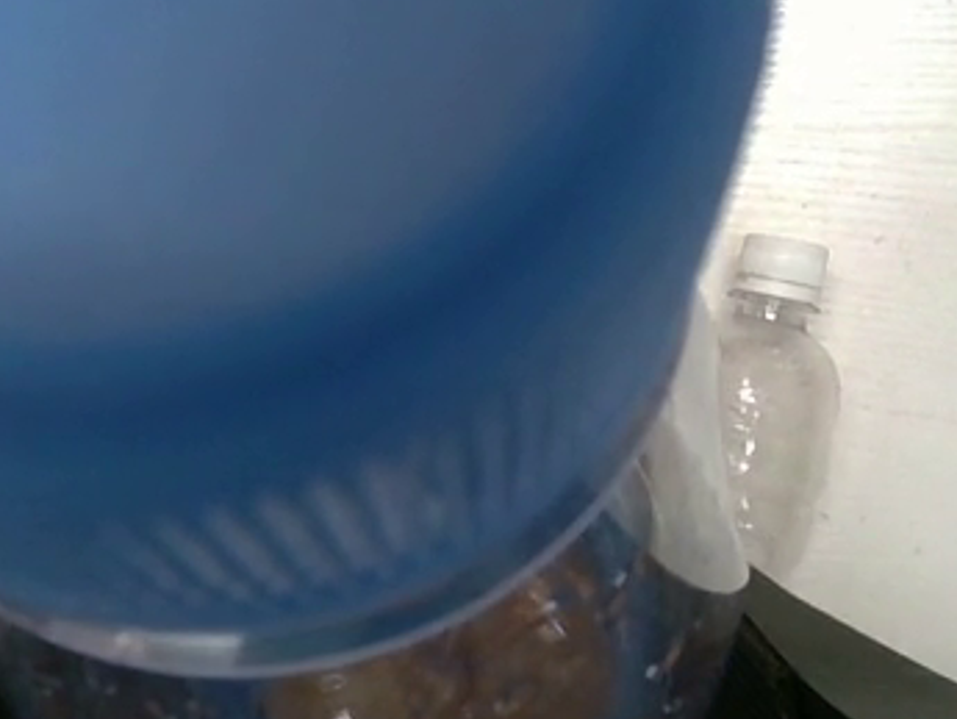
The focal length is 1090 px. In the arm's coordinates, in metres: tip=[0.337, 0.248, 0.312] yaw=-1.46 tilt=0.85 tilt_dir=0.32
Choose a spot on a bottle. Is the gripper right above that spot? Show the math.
Bottle: at (778, 376)
Spot straight below the gripper: (609, 402)
Offset right in the image: about 0.066 m
Offset up in the image: about 0.012 m
Image right, in the arm's axes = (cos(yaw), sin(yaw)) = (cos(-1.46), sin(-1.46)) = (0.111, -0.994)
Image up, in the arm's axes = (-sin(yaw), cos(yaw)) = (0.994, 0.111)
Move = offset right * image right + offset up * image up = 0.066 * (0.111, -0.994) + 0.012 * (0.994, 0.111) = (0.019, -0.064) m
Target = tip + move = (0.337, 0.248) + (0.019, -0.064) = (0.356, 0.184) m
Distance to move = sqrt(0.019^2 + (-0.064)^2) = 0.067 m
Lined up (within 0.02 m)? 0.067 >= 0.02, so no
